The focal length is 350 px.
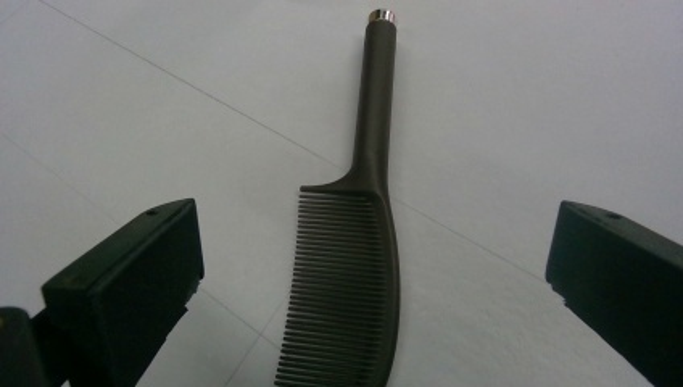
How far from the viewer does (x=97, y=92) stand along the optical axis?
230 mm

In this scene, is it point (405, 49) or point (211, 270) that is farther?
point (405, 49)

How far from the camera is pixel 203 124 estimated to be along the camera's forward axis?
21.3 cm

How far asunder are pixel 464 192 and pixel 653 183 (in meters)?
0.094

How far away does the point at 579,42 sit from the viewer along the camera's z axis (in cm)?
21.3

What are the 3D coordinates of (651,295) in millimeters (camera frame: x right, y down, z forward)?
(59, 20, 67)

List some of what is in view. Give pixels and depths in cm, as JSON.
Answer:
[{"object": "comb", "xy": [355, 266], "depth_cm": 17.0}]

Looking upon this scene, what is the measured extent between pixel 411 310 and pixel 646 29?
0.223m

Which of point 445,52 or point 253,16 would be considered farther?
point 253,16

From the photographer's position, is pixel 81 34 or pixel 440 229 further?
pixel 81 34

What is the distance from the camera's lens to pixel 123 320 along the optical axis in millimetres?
62

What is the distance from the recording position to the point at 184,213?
0.084 meters

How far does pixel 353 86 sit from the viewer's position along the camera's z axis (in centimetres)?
21.5

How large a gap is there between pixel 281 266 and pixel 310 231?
0.075ft

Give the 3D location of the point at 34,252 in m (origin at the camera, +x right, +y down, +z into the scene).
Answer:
(-0.169, 0.033, 0.191)

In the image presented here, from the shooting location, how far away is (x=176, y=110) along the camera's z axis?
21.9 centimetres

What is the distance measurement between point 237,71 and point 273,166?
0.076 metres

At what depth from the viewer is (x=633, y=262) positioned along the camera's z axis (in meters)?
0.070
